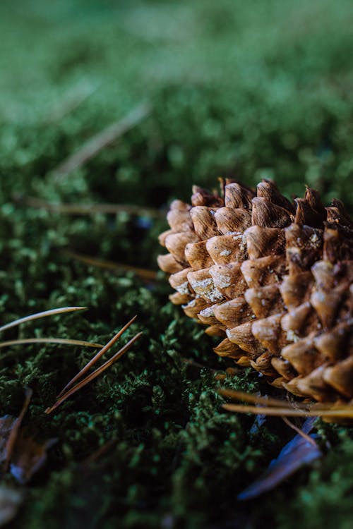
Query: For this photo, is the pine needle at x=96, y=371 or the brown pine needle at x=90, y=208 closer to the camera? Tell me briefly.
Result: The pine needle, I think.
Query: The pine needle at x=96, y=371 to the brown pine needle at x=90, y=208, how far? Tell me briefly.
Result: Looks like 2.2 inches.
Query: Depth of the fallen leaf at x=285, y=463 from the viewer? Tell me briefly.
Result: The camera is 3.7 inches from the fallen leaf at x=285, y=463.
